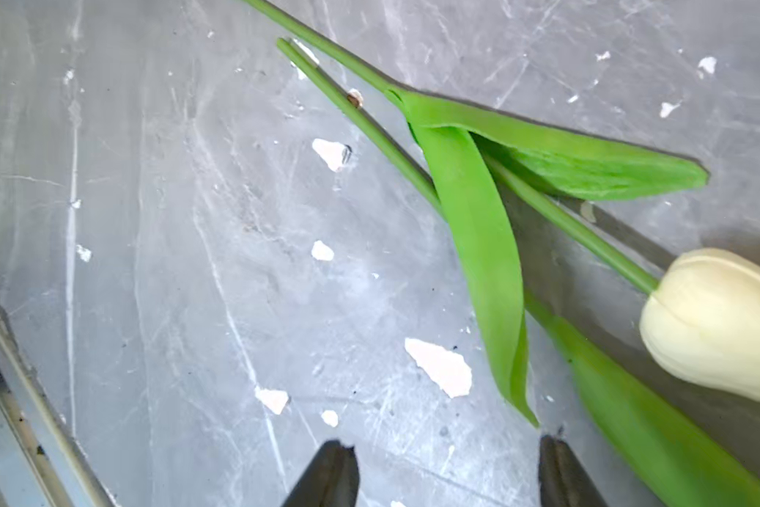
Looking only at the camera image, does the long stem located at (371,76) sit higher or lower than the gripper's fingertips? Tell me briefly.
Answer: In the camera image, the long stem located at (371,76) appears higher than the gripper's fingertips.
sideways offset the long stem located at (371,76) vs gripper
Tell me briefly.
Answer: 26 millimetres left.
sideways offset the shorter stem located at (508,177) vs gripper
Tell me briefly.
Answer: 24 millimetres right.
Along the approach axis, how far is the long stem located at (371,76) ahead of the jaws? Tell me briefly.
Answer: The long stem located at (371,76): 134 millimetres.
